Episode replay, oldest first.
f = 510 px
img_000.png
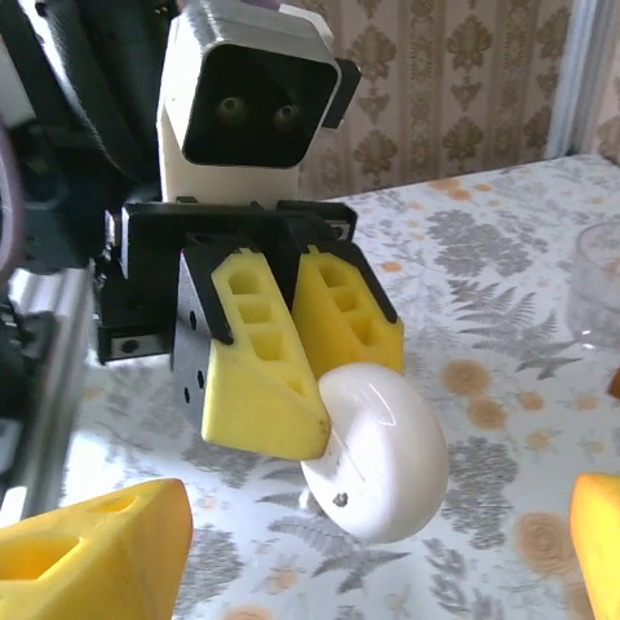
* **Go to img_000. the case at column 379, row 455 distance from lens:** 123 mm
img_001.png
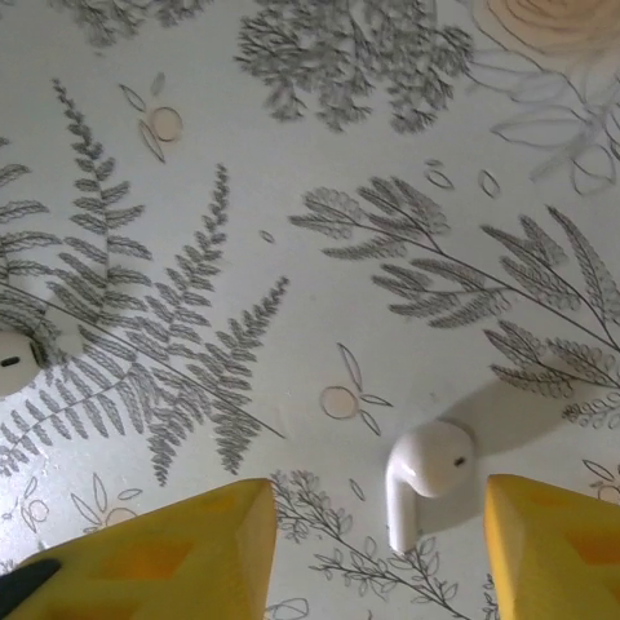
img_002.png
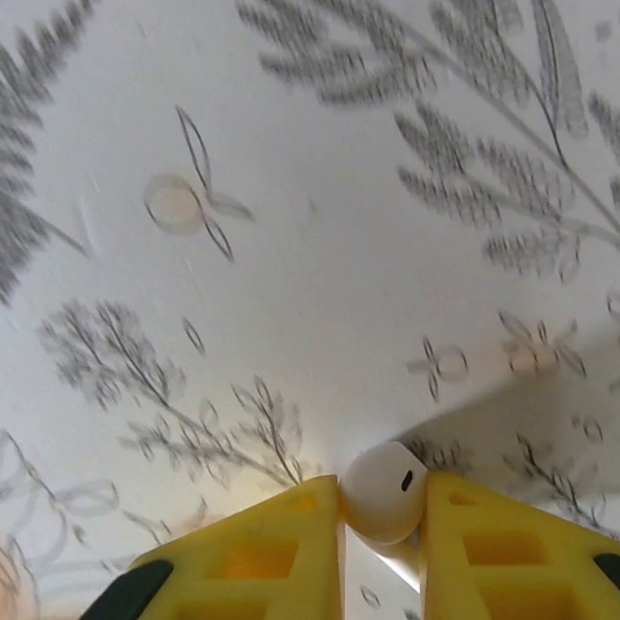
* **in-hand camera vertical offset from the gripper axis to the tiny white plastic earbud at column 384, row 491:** 7 mm up
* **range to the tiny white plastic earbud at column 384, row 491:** 86 mm
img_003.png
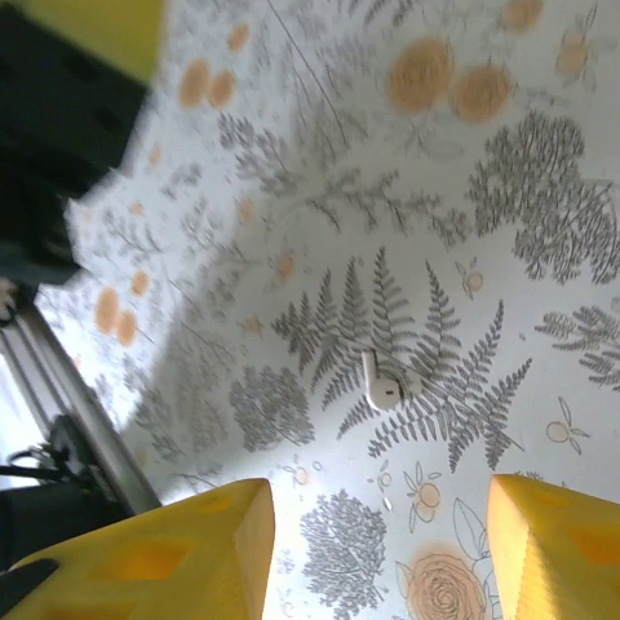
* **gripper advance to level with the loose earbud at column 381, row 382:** 139 mm
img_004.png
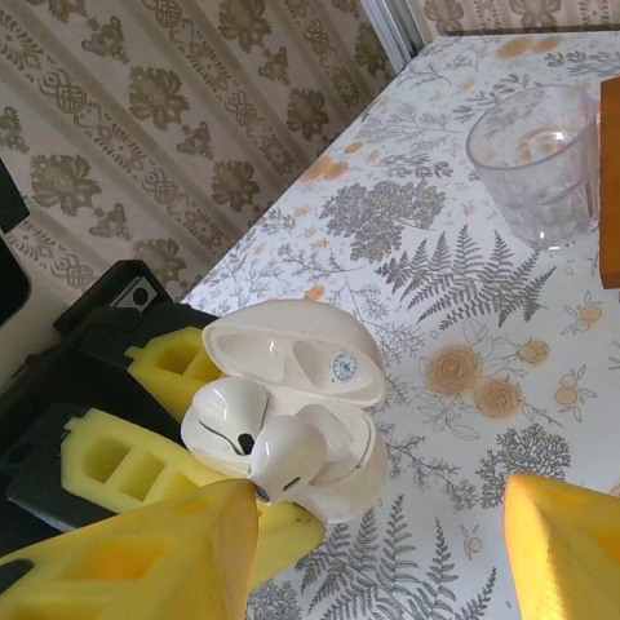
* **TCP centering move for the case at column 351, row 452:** 6 mm to the left / 1 mm up
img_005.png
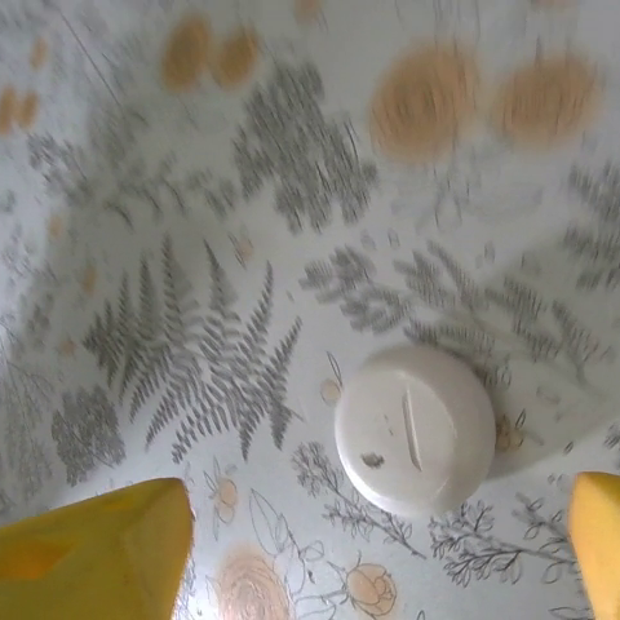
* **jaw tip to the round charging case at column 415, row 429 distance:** 47 mm
